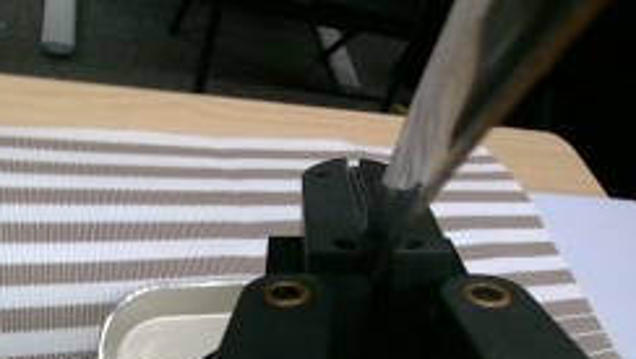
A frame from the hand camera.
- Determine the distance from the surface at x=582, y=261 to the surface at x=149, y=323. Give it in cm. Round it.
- They're about 31 centimeters apart.
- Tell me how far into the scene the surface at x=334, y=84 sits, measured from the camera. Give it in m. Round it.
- Close to 1.54 meters.
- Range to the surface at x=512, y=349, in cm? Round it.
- Looks like 6 centimeters.
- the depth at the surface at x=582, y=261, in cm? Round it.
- It's 40 centimeters away.
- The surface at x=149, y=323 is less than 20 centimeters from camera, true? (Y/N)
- N.
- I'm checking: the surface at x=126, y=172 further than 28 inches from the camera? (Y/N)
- N.
